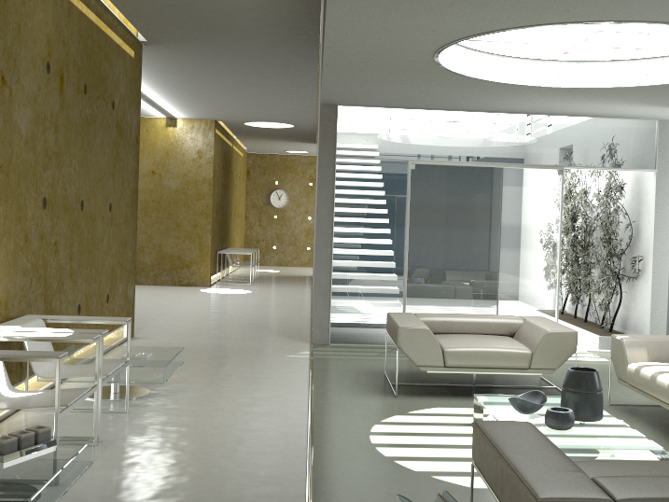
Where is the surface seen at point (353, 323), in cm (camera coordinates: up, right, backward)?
(-82, 21, -937)

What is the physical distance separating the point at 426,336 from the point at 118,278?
12.0ft

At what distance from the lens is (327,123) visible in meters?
9.27

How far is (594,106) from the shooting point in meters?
8.63

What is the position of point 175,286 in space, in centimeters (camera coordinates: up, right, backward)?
(-70, -308, -1629)

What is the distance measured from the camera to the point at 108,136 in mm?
8055

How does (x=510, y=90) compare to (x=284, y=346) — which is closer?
(x=510, y=90)

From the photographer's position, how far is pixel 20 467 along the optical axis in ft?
11.8

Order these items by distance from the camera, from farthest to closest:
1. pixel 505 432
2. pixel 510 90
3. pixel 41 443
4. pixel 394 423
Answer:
pixel 510 90 → pixel 394 423 → pixel 41 443 → pixel 505 432

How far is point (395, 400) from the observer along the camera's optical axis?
6.51m

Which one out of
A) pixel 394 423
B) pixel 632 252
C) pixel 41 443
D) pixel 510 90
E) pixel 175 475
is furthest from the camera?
pixel 632 252

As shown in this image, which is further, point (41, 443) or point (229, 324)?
point (229, 324)

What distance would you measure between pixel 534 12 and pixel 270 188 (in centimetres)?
1963

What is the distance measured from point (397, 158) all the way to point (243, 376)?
10.8ft

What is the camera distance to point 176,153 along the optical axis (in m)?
16.3

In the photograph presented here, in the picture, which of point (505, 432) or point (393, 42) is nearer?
point (505, 432)

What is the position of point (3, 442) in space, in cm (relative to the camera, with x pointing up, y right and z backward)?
(-83, -144, -368)

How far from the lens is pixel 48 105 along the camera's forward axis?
6246mm

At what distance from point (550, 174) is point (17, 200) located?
5891 millimetres

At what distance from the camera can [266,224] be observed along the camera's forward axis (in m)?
24.4

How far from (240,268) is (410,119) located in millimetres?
14193

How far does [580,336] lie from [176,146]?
921cm

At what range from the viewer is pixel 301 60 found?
988 centimetres
